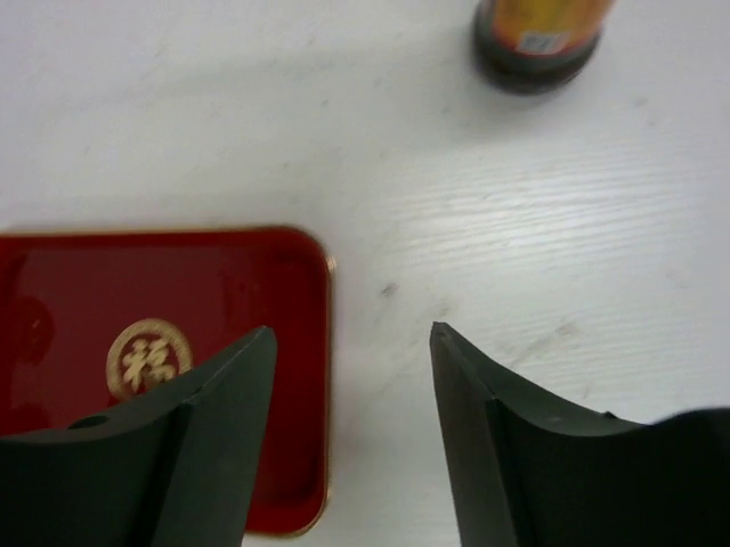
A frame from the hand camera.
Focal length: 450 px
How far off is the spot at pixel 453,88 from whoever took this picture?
25.8 centimetres
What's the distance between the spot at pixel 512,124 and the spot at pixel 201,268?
20.0 centimetres
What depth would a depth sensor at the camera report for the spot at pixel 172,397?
8.8 centimetres
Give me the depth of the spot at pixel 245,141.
27.5 centimetres
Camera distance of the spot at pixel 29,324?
28.7 centimetres
